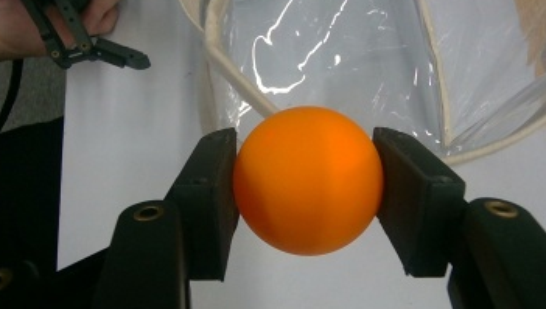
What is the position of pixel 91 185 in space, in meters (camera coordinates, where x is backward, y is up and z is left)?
(-0.339, -0.031, 0.181)

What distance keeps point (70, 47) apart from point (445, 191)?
0.317 metres

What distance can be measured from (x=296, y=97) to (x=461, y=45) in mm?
187

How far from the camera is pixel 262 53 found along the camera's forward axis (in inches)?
14.43

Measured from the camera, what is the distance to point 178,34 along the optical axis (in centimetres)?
37.6

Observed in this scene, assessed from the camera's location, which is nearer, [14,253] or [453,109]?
[453,109]

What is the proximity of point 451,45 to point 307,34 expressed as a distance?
6.14 inches

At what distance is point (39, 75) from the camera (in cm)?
112.4

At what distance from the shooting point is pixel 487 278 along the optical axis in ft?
0.196

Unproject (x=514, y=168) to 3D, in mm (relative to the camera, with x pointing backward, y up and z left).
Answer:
(-327, -14, -239)

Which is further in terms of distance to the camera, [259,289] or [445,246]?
[259,289]

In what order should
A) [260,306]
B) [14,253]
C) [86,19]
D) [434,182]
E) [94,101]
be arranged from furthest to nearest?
[14,253] → [94,101] → [86,19] → [260,306] → [434,182]

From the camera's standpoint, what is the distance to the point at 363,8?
376 millimetres

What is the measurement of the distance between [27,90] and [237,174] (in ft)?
4.281

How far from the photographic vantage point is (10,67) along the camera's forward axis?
1.149 metres

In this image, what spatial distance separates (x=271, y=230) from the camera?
0.093 m

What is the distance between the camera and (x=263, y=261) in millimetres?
316

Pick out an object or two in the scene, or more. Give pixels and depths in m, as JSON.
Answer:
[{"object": "orange ball", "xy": [308, 190], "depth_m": 0.087}]
